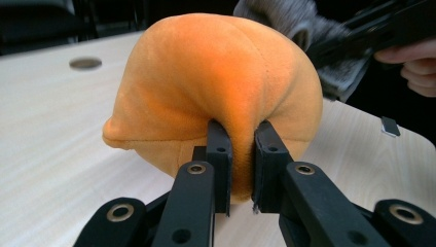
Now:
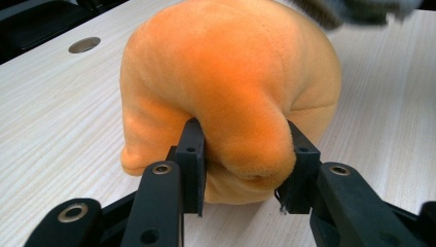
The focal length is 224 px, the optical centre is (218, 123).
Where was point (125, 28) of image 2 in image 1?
[127, 58]
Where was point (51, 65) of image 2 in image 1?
[50, 75]
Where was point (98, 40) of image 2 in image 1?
[99, 63]
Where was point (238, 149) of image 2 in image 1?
hidden
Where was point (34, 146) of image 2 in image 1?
[21, 150]
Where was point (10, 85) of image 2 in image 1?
[3, 85]
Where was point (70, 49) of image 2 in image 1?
[70, 63]
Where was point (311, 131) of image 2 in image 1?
hidden
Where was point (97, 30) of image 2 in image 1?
[99, 53]
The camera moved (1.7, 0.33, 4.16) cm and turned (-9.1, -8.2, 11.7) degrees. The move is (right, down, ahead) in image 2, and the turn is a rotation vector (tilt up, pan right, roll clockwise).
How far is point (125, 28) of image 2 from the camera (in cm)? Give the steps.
In image 1: (127, 58)
Lens distortion: small
Corrected for the turn = (127, 58) rotated by (9.1, 8.2, -11.7) degrees = (144, 39)
Shift in x = 144 - 125 = 19 px
Pixels from centre = 144 - 218 = -74 px
Depth = (focal length * move right - pixels from centre * move ahead) / shift = (224 * 1.7 - (-74) * 4.16) / 19 = (380.8 - (-307.84)) / 19 = 688.64 / 19 = 36.2 cm
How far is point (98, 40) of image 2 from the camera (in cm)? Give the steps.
In image 1: (99, 63)
Lens distortion: small
Corrected for the turn = (99, 63) rotated by (9.1, 8.2, -11.7) degrees = (120, 51)
Shift in x = 120 - 98 = 22 px
Pixels from centre = 120 - 218 = -98 px
Depth = (focal length * move right - pixels from centre * move ahead) / shift = (224 * 1.7 - (-98) * 4.16) / 22 = (380.8 - (-407.68)) / 22 = 788.48 / 22 = 35.8 cm
